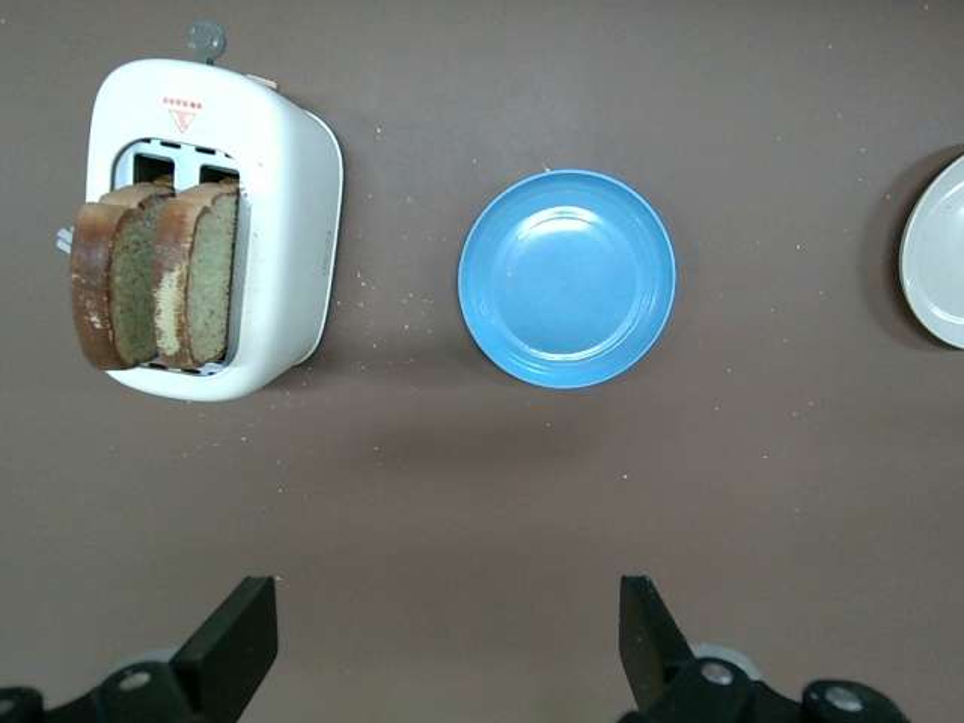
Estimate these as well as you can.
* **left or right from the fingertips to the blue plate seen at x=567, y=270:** right
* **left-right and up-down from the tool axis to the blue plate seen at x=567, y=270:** right by 0.085 meters, then up by 0.119 meters
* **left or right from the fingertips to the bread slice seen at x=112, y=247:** left
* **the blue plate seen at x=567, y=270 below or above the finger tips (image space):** above
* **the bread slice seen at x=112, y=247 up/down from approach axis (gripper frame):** up by 0.113 meters
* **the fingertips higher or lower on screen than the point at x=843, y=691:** higher
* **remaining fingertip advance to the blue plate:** 0.396 meters
